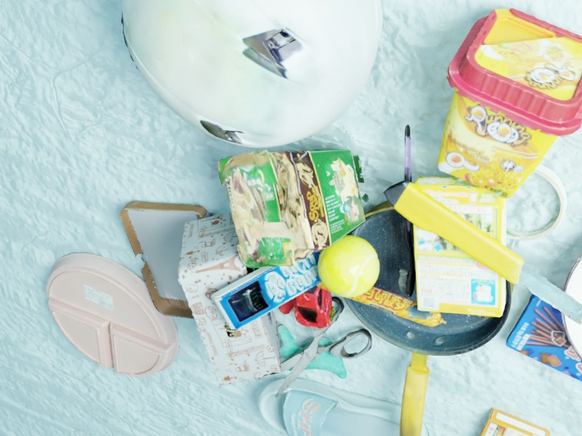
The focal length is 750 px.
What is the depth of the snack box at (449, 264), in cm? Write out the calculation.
Endpoints: (458, 179), (458, 313)
Real span ~ 13.3 cm
Span in the image = 313 - 179 = 134 px
Distance from the camera = focal length * real span / span in the image = 750 * 13.3 / 134 = 74.4 cm
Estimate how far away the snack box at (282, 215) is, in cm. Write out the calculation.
Endpoints: (229, 208), (362, 208)
Real span ~ 13.9 cm
Span in the image = 362 - 229 = 133 px
Distance from the camera = focal length * real span / span in the image = 750 * 13.9 / 133 = 78.4 cm
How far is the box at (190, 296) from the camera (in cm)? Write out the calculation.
Endpoints: (162, 202), (243, 381)
Real span ~ 24.6 cm
Span in the image = sqrt((243 - 162)**2 + (381 - 202)**2) = 196 px
Distance from the camera = focal length * real span / span in the image = 750 * 24.6 / 196 = 94.1 cm
